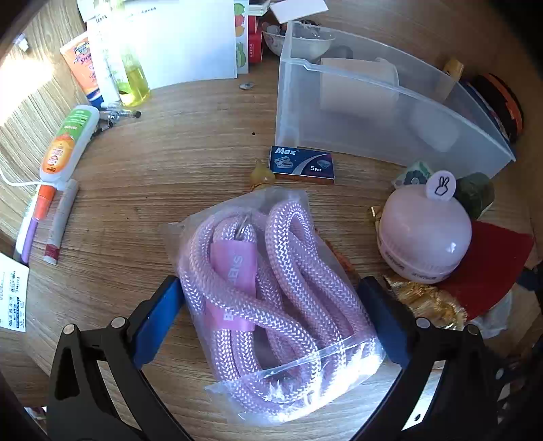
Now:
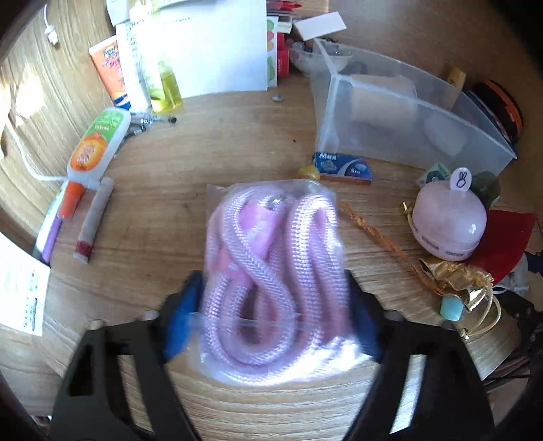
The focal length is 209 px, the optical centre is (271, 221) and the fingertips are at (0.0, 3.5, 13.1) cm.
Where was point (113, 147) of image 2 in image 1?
[81, 146]
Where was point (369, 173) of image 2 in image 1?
[333, 170]
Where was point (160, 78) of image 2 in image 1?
[125, 73]
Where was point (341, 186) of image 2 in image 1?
[299, 186]
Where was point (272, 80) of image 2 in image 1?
[242, 66]
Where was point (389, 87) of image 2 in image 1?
[366, 74]
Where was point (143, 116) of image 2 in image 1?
[111, 111]
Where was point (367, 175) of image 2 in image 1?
[329, 173]
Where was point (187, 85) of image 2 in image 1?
[155, 76]
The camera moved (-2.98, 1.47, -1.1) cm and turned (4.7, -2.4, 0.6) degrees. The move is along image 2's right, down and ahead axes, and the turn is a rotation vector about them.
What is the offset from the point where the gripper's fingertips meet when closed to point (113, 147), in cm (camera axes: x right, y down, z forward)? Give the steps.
Same point in image 1: (81, 146)
Lens distortion: too large to triangulate
Depth: about 17.4 cm
Right of the camera: about -17.8 cm
Down from the camera: about -8.4 cm
From the fingertips = (right, down, depth) - fingertips = (-17.8, -8.4, 17.4) - (0.0, 3.5, 13.1) = (-17.8, -11.9, 4.3) cm
Between the fingers? no
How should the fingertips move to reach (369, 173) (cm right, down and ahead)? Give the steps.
Same point in image 1: (333, 170)
Lens distortion: too large to triangulate
Depth: about 15.7 cm
Right of the camera: about 8.2 cm
Down from the camera: about -4.0 cm
From the fingertips = (right, down, depth) - fingertips = (8.2, -4.0, 15.7) - (0.0, 3.5, 13.1) = (8.2, -7.5, 2.6) cm
Between the fingers? no
